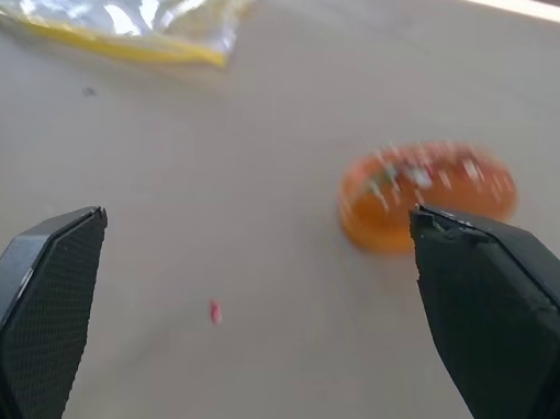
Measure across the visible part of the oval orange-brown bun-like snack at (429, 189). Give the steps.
Actual size: about 7.8 cm
Edge pixels: (341, 219), (503, 165)
Size in the image = sqrt((503 - 341)^2 + (219 - 165)^2) = 171 px
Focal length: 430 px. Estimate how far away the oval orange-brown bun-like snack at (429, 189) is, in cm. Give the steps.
Depth = focal length * actual size / size in the image = 430 * 7.8 / 171 = 19.6 cm
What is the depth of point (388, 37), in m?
0.341
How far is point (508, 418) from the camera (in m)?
0.065
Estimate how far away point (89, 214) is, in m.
0.094
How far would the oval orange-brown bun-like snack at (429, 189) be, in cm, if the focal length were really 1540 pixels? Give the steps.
Depth = focal length * actual size / size in the image = 1540 * 7.8 / 171 = 70.2 cm
